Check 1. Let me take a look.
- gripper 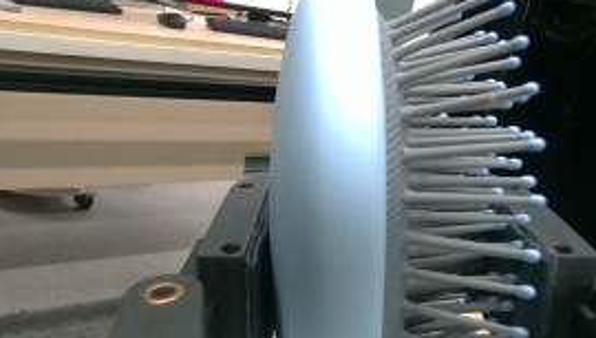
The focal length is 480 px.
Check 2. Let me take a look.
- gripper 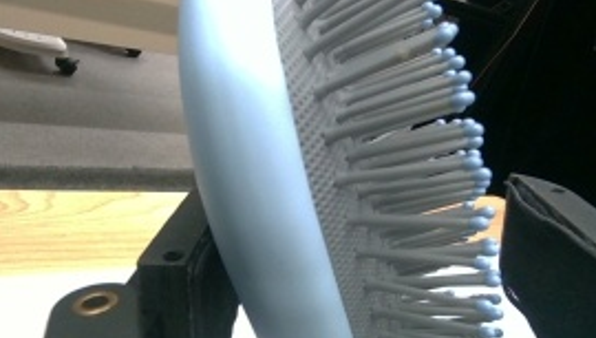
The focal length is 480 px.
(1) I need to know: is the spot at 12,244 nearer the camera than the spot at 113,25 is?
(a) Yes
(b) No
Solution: a
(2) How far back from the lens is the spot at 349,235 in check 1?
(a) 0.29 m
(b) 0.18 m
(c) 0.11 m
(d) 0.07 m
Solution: d
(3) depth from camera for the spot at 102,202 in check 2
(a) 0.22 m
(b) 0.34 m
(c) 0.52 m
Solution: b
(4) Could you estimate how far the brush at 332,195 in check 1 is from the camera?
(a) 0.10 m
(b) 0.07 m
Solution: b
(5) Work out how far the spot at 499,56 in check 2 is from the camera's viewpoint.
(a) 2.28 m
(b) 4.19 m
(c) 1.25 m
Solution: c
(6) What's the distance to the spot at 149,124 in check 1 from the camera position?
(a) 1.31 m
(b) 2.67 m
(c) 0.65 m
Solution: a
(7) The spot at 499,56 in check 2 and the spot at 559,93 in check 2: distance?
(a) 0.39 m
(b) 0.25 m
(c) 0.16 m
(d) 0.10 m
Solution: b
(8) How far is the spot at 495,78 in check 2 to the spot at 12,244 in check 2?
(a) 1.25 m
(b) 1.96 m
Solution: a
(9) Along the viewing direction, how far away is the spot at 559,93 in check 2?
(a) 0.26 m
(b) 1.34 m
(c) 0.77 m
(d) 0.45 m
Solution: b
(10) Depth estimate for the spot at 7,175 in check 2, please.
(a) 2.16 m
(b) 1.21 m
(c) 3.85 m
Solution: b
